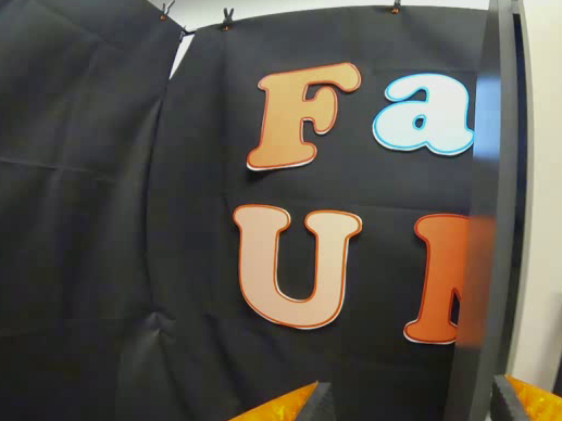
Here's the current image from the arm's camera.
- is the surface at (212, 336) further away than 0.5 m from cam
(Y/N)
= Y
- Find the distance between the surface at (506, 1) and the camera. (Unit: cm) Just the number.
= 22.8
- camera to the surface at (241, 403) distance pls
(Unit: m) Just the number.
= 0.835
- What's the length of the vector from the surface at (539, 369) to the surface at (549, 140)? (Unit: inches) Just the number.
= 8.1
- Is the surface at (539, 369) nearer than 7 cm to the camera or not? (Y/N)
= N
